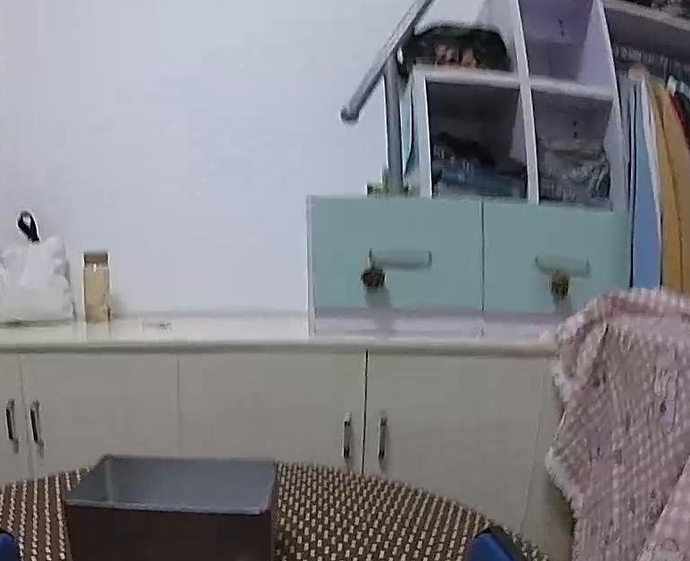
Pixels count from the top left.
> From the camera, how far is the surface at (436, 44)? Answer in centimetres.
121.0 centimetres
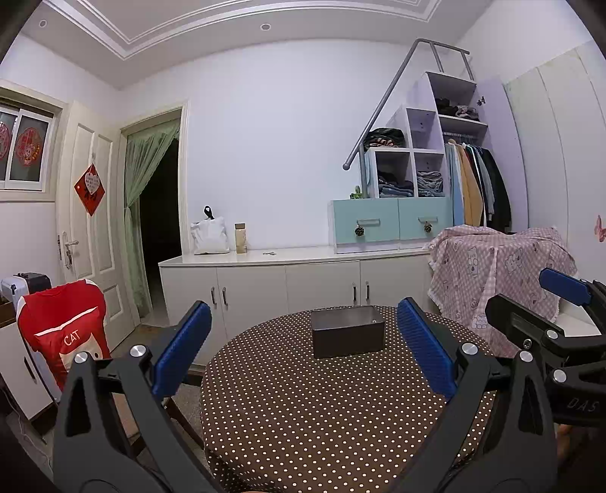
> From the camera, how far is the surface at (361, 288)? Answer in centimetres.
115.9 centimetres
